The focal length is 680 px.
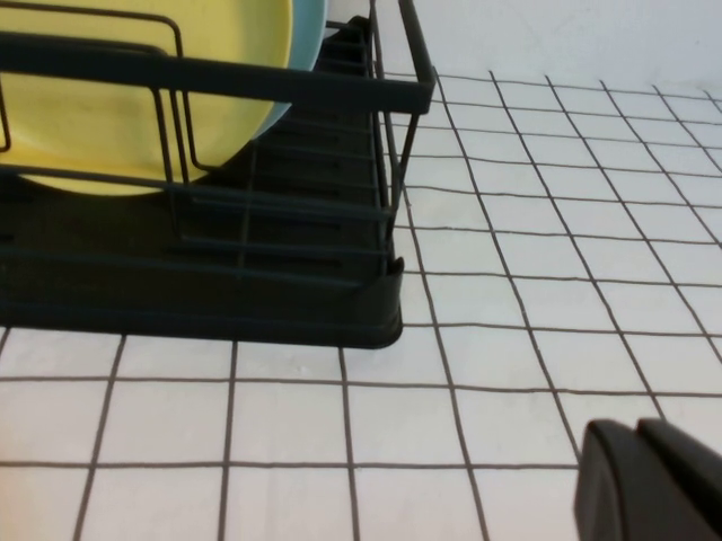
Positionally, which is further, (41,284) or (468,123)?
(468,123)

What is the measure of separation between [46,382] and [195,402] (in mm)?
55

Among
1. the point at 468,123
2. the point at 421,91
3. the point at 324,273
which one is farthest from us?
the point at 468,123

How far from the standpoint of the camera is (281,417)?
257mm

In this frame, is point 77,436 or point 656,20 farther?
point 656,20

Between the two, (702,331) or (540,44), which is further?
(540,44)

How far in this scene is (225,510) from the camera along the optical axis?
0.749ft

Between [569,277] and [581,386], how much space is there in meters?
0.071

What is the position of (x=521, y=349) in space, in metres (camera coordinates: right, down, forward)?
(0.075, 0.032, 0.302)

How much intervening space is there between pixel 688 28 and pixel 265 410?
0.437 meters

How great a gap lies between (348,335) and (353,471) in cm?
6.1

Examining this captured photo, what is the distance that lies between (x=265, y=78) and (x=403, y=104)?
0.047 metres

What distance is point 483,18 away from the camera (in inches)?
19.12

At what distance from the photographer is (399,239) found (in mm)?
347

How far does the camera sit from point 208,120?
1.161 feet

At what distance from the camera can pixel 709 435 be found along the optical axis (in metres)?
0.283

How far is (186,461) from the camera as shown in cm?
23.9

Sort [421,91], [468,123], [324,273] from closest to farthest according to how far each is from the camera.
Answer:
[421,91]
[324,273]
[468,123]

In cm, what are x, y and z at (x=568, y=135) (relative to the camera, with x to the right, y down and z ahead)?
(14.2, -9.4, 45.1)

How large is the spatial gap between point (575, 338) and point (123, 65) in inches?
8.65

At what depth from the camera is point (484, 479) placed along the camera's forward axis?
251mm

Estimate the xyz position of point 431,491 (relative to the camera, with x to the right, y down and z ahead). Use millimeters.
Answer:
(28, 76, 244)

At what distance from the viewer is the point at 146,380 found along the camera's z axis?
0.855 ft
